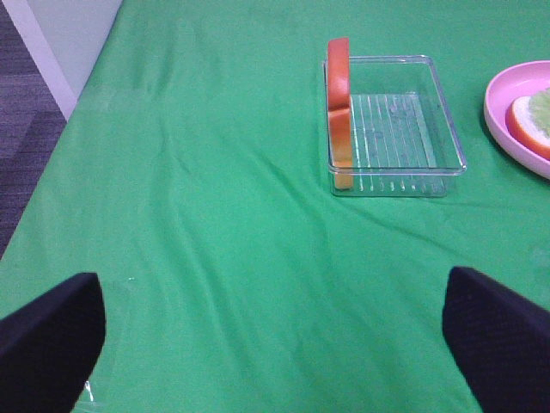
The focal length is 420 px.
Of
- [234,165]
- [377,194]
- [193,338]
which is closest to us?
[193,338]

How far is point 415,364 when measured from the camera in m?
0.34

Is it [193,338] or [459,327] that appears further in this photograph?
[193,338]

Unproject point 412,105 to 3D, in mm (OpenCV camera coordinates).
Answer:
(177, -105, 545)

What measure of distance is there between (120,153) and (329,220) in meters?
0.26

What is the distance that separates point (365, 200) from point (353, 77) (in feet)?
0.64

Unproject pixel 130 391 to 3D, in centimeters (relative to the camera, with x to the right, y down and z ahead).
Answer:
(-11.4, 16.1, 34.0)

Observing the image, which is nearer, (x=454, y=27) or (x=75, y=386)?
(x=75, y=386)

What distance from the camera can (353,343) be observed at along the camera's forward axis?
1.169 ft

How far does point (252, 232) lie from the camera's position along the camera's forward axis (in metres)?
0.43

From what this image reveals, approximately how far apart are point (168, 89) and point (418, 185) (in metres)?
0.35

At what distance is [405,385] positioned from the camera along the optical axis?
335 mm

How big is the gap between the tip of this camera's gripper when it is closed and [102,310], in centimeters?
4.8

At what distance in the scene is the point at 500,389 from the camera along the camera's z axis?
0.10 m

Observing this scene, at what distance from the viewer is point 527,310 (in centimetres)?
9.2

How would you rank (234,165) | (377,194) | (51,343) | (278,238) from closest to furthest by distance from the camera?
1. (51,343)
2. (278,238)
3. (377,194)
4. (234,165)

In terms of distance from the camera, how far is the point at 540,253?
405 millimetres

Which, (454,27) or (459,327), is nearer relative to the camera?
(459,327)

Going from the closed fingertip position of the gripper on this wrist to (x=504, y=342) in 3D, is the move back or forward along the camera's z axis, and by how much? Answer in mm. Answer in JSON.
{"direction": "back", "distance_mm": 26}

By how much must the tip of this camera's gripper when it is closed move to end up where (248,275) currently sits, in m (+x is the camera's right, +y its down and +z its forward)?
(-0.023, 0.051, 0.278)

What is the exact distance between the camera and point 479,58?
60.7 centimetres

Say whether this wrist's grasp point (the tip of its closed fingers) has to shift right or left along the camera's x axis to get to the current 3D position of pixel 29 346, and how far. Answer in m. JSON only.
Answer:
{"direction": "left", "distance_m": 0.049}

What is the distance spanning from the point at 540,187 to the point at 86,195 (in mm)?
490

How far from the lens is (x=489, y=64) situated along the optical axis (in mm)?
596

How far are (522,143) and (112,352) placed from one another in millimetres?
471

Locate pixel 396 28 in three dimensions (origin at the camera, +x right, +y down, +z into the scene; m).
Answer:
(0.191, -0.247, 0.664)

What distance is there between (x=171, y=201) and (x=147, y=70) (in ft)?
0.82
